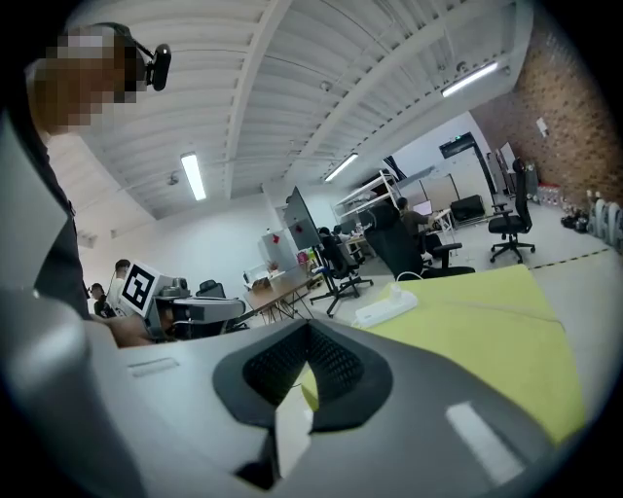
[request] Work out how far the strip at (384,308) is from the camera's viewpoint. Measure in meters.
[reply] Approximately 0.45 meters
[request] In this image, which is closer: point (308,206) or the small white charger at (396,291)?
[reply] The small white charger at (396,291)
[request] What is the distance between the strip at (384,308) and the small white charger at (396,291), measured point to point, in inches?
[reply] Approximately 3 inches
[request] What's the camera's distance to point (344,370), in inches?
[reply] Approximately 3 inches
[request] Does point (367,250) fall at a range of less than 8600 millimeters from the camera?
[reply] Yes
